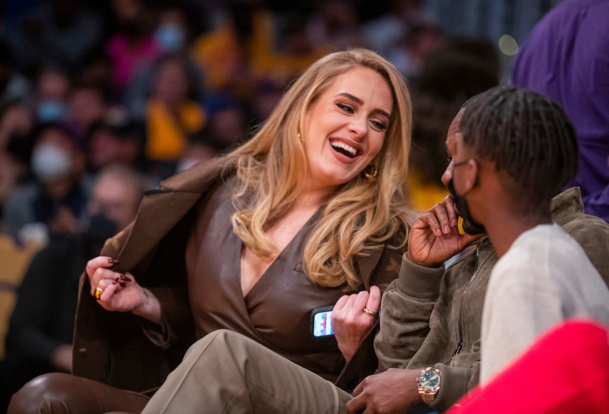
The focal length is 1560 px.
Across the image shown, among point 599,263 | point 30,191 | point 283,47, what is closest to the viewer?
point 599,263

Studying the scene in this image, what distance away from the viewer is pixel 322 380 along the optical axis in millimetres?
4270

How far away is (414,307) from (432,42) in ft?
25.2

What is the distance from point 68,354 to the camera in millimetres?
6910

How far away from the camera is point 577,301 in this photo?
286 centimetres

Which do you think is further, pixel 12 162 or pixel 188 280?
pixel 12 162

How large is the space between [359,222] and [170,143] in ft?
19.3

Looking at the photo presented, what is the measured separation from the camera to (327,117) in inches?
209

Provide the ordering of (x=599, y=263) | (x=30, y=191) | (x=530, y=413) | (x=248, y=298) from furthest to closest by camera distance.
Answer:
1. (x=30, y=191)
2. (x=248, y=298)
3. (x=599, y=263)
4. (x=530, y=413)

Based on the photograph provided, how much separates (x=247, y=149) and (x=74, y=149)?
452 centimetres

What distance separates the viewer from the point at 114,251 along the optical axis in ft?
17.6

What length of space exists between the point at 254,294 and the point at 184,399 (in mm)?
1262

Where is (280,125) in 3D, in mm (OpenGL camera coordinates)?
(-88, 299, -5699)

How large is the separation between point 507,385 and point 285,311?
7.63 feet

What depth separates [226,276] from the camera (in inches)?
203

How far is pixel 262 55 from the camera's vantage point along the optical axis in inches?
515

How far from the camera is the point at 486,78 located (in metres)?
7.86

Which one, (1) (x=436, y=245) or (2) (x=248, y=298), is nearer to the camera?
(1) (x=436, y=245)

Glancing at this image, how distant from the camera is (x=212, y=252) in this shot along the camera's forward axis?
532 centimetres

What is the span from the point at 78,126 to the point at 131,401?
6.64m

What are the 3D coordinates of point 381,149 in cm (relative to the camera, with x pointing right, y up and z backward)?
(27, 21, -553)

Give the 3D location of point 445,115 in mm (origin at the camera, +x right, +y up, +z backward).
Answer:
(704, 458, -7754)

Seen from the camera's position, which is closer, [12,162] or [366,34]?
[12,162]
